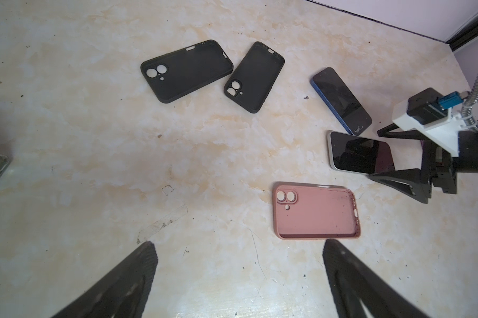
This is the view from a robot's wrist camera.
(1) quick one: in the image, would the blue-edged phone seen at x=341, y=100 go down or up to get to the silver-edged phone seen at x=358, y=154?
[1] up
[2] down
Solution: 2
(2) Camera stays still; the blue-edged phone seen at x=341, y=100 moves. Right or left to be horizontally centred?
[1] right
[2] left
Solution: 2
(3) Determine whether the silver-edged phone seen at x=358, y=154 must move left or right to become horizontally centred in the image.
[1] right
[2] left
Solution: 2
